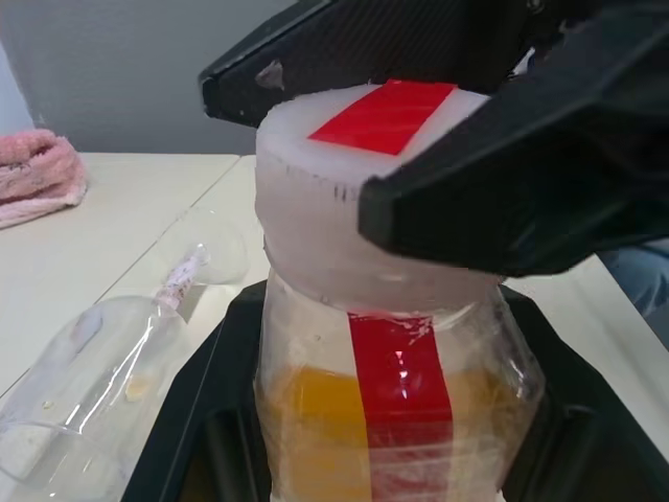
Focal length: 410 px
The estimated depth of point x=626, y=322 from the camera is 29 centimeters.
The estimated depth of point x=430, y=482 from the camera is 6 centimeters.
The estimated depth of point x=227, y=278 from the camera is 33 centimeters.
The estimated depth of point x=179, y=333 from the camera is 22 centimeters.
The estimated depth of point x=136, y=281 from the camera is 33 centimeters.
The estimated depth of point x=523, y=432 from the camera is 6 centimeters.
